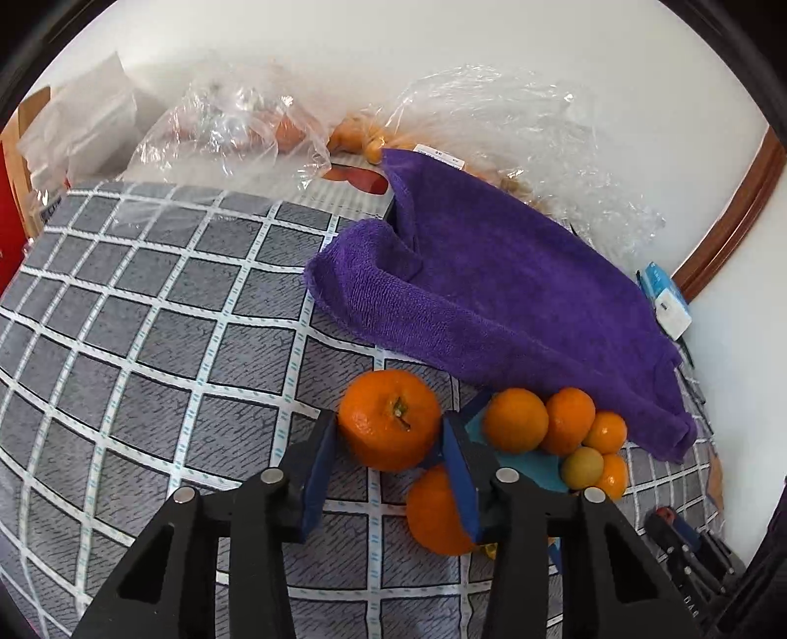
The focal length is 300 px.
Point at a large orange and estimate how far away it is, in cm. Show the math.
Pixel: (389, 425)
Opposite edges: (336, 416), (440, 424)
Size in pixels = √((440 - 336)² + (424 - 416)²) = 104 px
Physical size ≈ 3.9 cm
Distance = focal length × physical size / size in pixels = 300 × 3.9 / 104 = 11.2 cm
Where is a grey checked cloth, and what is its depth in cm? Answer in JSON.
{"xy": [147, 344], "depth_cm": 11.3}
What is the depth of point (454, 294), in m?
0.196
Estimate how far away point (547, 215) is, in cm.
29.3
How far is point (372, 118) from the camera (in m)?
0.278
